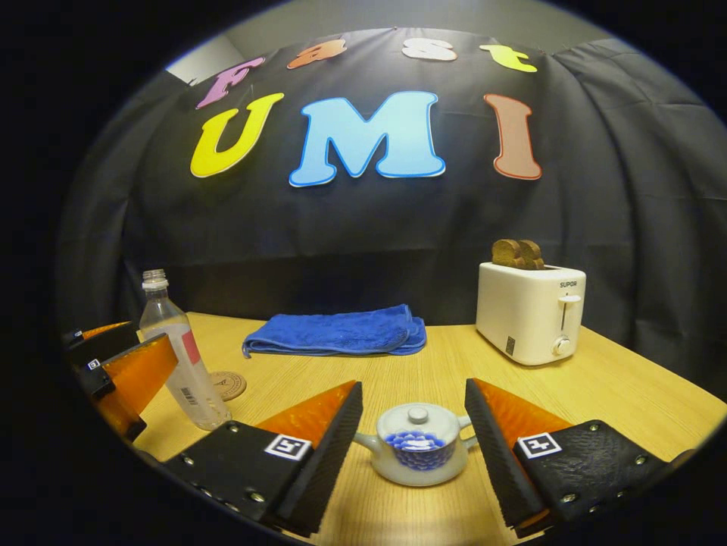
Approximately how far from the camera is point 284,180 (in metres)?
0.486

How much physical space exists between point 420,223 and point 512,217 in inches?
8.22

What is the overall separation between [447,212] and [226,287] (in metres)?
0.566

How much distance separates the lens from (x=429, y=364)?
0.325m

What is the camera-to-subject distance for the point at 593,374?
0.631ft

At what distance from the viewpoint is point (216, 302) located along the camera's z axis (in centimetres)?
57.9

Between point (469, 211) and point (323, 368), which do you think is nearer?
point (323, 368)

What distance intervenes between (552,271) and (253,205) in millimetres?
600

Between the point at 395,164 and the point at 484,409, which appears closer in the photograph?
the point at 484,409

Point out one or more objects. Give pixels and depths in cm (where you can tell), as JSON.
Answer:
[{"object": "light wood table", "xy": [631, 394]}, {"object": "round brown coaster", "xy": [229, 385], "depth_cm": 25.6}]

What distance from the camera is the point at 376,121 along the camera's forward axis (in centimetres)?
45.1

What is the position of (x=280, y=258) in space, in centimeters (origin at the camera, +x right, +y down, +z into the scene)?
(-18.4, -3.5, 51.3)

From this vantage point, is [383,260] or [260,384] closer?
[260,384]

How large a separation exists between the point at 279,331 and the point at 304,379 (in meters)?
0.151

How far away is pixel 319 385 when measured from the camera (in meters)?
0.284

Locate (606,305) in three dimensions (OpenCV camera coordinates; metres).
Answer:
(0.577, 0.090, 0.358)

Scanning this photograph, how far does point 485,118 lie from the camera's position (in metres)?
0.419

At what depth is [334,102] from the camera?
461 millimetres
